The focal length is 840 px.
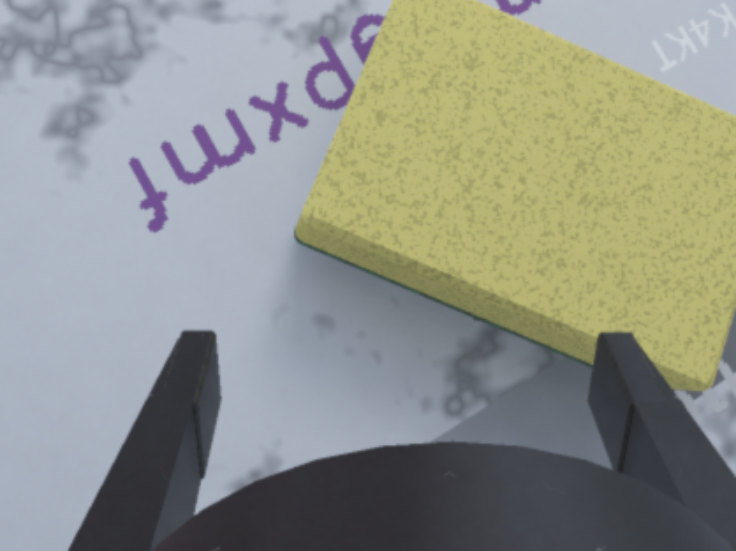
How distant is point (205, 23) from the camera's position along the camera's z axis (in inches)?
9.05

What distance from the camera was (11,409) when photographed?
0.215m

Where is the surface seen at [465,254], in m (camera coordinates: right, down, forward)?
(0.023, -0.005, 0.196)

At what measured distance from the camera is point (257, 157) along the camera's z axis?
229 millimetres

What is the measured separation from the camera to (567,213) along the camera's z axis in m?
0.200

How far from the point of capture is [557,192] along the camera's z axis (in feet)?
0.657

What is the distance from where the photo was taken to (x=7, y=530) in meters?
0.212

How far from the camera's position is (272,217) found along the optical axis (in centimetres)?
22.8

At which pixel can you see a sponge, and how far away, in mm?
[541,187], 200 mm

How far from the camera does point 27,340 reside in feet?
0.710
